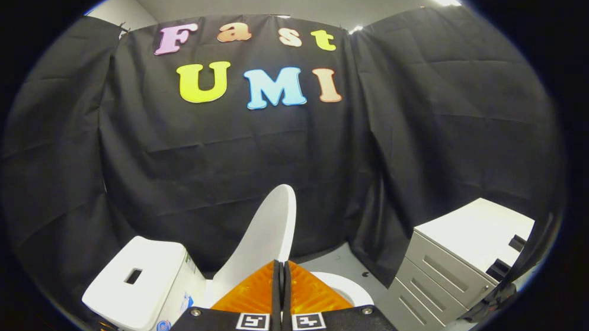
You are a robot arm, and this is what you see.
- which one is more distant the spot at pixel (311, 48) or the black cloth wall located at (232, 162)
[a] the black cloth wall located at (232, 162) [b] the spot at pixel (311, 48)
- [b]
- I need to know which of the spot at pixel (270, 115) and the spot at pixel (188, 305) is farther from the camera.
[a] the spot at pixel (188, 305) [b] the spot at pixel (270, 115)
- [b]
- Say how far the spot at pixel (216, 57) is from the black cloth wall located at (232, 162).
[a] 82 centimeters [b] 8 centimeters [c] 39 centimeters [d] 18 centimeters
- [a]
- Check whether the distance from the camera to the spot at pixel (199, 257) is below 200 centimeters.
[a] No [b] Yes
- [b]
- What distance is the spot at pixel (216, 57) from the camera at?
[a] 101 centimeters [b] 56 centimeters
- [a]
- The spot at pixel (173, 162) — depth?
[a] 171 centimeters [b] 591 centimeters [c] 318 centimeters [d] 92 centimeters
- [d]
